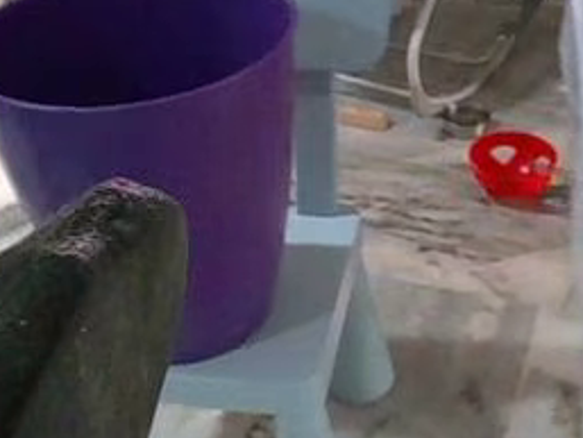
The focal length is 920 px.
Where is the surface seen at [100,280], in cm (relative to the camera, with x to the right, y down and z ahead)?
(-1.6, 0.5, 8.0)

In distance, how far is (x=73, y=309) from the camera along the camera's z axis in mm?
74

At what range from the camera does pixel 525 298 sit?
4.482 ft

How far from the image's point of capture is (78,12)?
908mm

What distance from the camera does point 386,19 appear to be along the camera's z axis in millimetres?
971

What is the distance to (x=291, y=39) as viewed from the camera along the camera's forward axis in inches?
31.02

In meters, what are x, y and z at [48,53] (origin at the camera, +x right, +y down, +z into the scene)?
(-0.230, -0.160, 0.899)

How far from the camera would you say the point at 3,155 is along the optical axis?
2.637ft

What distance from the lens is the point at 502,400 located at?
1.215 metres

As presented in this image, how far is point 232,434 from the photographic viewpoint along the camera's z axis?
1.220 m

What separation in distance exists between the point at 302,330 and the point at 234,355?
0.232 ft

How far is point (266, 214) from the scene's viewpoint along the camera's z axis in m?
0.836

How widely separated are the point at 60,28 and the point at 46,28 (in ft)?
0.045

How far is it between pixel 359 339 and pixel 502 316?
0.272 m

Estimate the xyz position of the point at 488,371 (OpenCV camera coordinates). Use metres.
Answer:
(0.269, 0.207, 1.258)

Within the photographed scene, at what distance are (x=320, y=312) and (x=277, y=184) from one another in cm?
17.8
